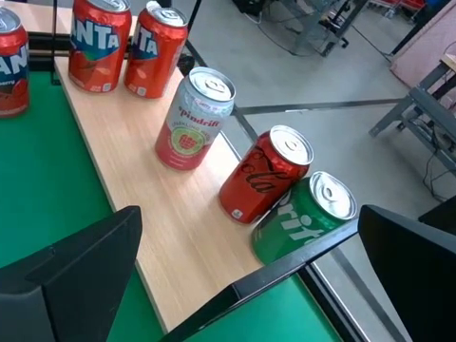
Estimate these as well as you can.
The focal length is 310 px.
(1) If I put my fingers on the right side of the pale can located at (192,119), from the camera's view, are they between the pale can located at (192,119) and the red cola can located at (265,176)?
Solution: yes
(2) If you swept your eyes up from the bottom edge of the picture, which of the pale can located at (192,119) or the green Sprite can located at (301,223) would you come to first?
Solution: the green Sprite can
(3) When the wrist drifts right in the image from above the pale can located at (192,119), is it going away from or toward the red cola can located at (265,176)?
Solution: toward
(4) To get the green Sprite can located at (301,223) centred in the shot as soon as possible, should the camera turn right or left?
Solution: right
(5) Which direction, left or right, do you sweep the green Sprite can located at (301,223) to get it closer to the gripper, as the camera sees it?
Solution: left
